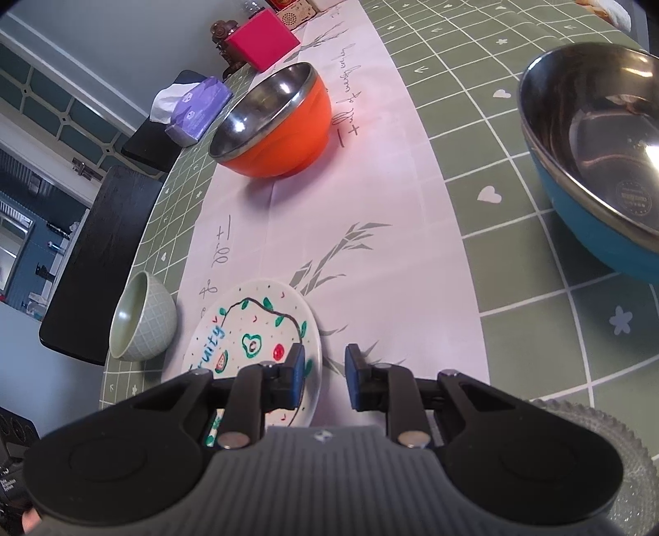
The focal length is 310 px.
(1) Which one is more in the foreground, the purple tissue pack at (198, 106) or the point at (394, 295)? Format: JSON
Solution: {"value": "point at (394, 295)"}
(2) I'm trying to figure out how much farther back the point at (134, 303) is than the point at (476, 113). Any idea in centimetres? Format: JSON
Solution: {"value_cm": 11.9}
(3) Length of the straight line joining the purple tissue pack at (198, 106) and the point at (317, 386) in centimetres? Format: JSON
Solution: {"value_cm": 64.4}
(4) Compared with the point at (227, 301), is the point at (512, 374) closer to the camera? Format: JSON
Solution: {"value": true}
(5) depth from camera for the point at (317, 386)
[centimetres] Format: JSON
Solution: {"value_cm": 16.2}
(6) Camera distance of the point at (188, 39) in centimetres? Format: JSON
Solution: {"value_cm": 76.1}
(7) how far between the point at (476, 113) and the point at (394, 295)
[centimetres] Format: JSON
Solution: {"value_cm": 15.8}
